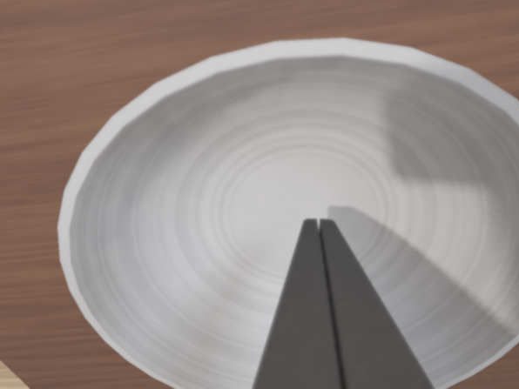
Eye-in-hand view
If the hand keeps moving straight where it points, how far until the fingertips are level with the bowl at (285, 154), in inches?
~1.0 in
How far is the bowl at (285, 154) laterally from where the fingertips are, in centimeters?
Left 1.2 cm
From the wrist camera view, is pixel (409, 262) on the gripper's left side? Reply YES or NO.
NO
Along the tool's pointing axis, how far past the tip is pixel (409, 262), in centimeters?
~1.9 cm
